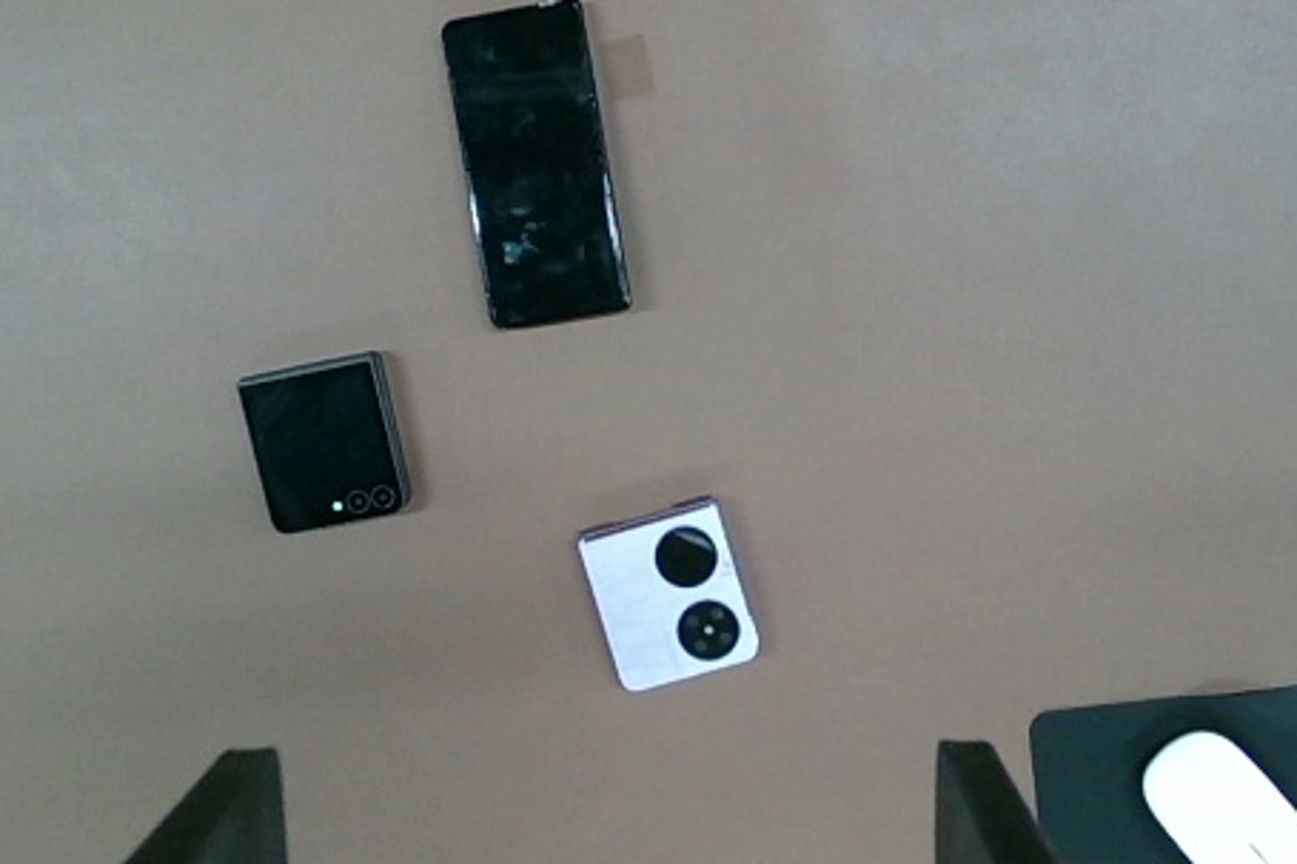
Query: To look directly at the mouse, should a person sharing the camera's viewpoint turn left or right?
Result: right
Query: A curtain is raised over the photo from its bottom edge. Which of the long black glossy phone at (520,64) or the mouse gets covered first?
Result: the mouse
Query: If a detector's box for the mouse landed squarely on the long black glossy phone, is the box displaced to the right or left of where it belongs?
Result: left
